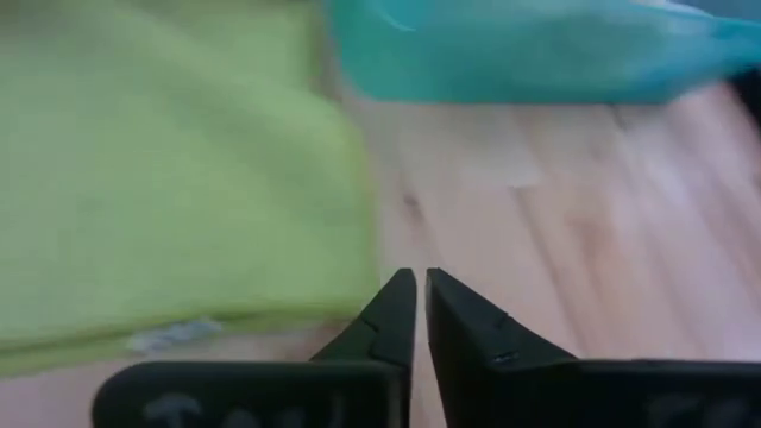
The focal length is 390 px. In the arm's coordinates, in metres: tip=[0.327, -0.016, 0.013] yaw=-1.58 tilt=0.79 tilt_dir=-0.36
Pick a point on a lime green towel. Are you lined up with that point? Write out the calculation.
Lime green towel: at (186, 209)
Spot straight below the gripper: (379, 299)
Gap right in the image ≈ -0.068 m
Gap up in the image ≈ 0.025 m
Image right, in the arm's axes = (cos(yaw), sin(yaw)) = (cos(-1.58), sin(-1.58)) = (-0.009, -1.000)
Image up, in the arm's axes = (-sin(yaw), cos(yaw)) = (1.000, -0.009)
Move = gap right * image right + gap up * image up = -0.068 * (-0.009, -1.000) + 0.025 * (1.000, -0.009) = (0.026, 0.068) m
Goal = tip + move = (0.327, -0.016) + (0.026, 0.068) = (0.353, 0.052) m
Length of the move = sqrt(0.026^2 + 0.068^2) = 0.073 m
Lined up (within 0.02 m)? 0.073 >= 0.02, so no
